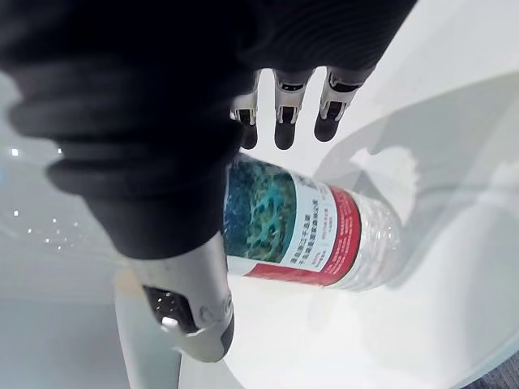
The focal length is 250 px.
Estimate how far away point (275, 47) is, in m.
0.056
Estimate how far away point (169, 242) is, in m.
0.063
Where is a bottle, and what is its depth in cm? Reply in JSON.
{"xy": [296, 228], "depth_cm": 11.6}
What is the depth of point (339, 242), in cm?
13.2
